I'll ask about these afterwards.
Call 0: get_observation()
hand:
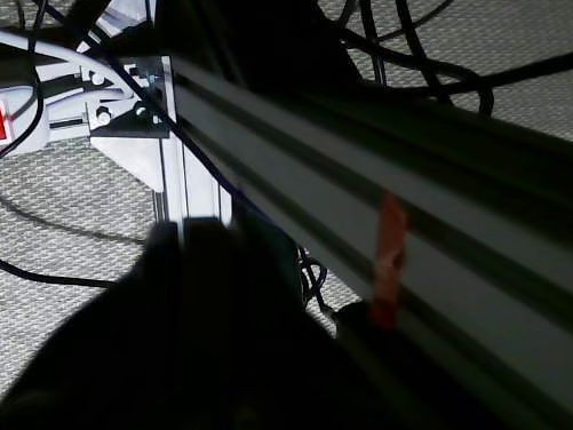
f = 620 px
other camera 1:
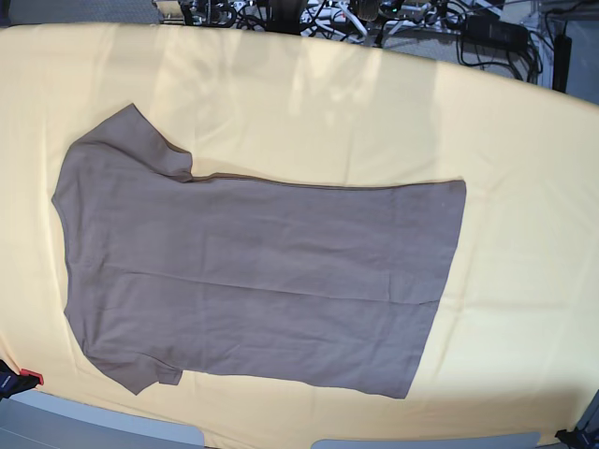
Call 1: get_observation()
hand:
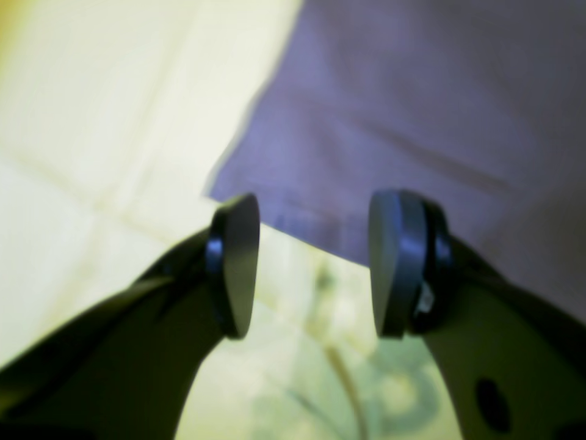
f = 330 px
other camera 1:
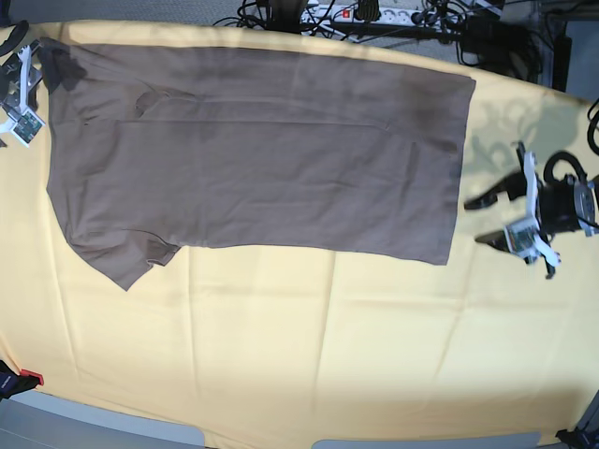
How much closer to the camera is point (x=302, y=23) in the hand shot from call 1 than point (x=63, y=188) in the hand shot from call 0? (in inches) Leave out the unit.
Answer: 13.2
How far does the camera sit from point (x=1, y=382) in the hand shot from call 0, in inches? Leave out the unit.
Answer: 24.4
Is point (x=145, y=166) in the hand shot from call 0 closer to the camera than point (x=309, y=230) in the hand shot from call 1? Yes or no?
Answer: no
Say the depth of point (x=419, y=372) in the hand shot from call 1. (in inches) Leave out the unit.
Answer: 7.8
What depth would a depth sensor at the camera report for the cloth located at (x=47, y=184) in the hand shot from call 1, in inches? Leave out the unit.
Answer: 11.6
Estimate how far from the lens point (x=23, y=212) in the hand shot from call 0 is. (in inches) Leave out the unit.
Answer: 22.3
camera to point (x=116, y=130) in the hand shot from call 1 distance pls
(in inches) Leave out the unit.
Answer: 11.0
